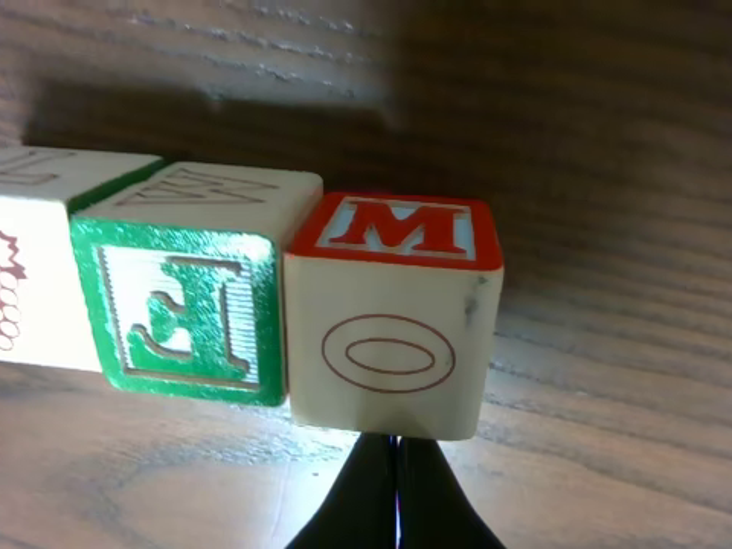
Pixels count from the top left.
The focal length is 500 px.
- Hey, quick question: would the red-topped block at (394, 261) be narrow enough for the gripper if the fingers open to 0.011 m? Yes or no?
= no
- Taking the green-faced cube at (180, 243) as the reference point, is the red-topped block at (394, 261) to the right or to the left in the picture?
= right
